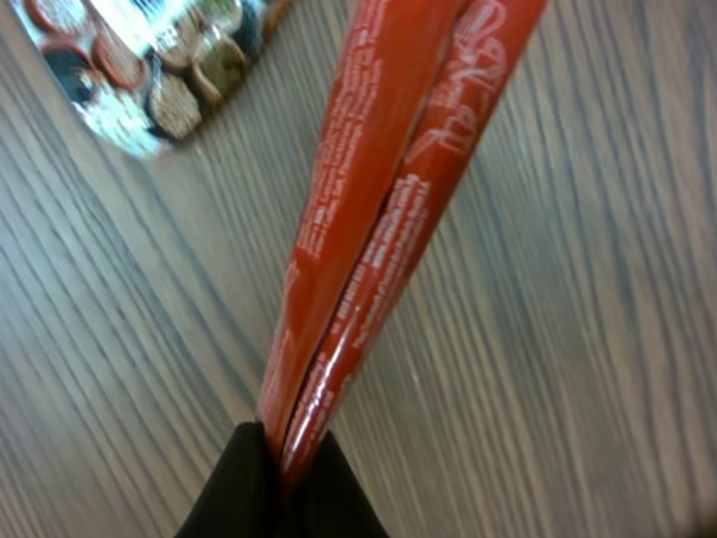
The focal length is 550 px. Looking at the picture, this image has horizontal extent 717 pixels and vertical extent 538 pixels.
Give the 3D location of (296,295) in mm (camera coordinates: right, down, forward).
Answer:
(-9, 4, 78)

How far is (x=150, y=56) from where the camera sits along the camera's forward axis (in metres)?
0.152

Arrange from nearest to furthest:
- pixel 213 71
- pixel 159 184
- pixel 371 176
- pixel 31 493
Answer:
pixel 371 176, pixel 213 71, pixel 159 184, pixel 31 493

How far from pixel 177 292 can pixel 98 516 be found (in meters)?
0.103

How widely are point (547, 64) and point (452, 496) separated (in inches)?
6.07

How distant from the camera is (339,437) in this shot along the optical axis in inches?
8.12

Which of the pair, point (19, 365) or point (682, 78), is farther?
point (19, 365)

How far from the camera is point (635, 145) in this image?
18.4 centimetres

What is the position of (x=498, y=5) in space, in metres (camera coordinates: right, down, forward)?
(0.017, -0.032, 0.068)

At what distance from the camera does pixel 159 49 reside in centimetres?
15.1

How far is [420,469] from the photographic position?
20.8 centimetres

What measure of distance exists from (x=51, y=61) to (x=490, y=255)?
0.503ft

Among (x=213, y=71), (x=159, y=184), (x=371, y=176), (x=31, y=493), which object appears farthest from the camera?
(x=31, y=493)

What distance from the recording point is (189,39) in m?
0.153

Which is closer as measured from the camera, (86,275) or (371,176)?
(371,176)

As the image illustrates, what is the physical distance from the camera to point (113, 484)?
0.212 meters

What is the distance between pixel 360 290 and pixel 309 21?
0.442 ft

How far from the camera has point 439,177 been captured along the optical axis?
0.231 feet

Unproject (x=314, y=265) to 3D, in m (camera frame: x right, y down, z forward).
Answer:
(-0.006, 0.000, 0.076)

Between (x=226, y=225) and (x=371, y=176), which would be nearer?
(x=371, y=176)

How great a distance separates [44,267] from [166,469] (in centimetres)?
9.2

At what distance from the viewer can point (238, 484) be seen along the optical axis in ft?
0.230
